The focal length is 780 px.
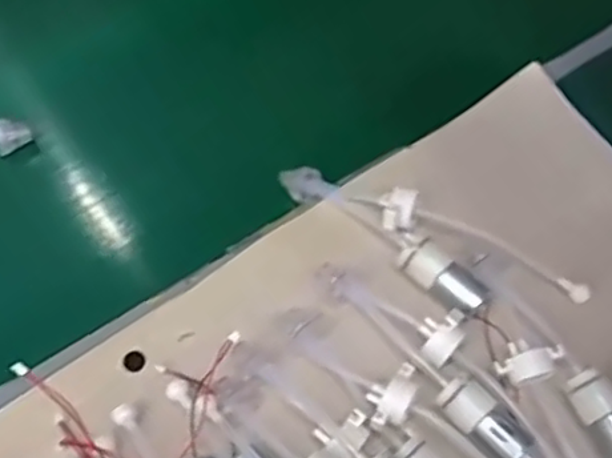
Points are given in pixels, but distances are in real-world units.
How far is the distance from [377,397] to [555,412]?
108mm

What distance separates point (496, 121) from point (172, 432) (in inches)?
12.12

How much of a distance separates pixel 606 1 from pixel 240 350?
890 mm

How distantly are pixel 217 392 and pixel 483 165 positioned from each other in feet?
0.809

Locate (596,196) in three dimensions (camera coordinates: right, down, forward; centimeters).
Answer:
(20.0, -2.1, 54.1)

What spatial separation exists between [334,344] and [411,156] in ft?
0.493

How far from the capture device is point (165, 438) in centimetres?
44.6

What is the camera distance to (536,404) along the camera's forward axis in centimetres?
45.6

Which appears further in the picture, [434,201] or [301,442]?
[434,201]

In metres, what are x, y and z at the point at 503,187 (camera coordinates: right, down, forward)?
(0.139, -0.028, 0.554)

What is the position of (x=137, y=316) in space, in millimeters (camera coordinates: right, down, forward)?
(-105, 56, 490)

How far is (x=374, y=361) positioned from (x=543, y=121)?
0.218 meters

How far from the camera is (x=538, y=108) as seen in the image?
56.2cm

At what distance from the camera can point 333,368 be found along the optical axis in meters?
0.459

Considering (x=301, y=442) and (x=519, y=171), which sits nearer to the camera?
(x=301, y=442)

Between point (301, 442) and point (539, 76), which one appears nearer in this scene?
point (301, 442)

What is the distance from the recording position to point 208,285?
49.1cm

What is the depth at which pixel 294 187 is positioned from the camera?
53.5 centimetres

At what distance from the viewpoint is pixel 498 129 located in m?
0.559

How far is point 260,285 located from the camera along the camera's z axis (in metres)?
0.492

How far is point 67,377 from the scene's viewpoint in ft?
1.546
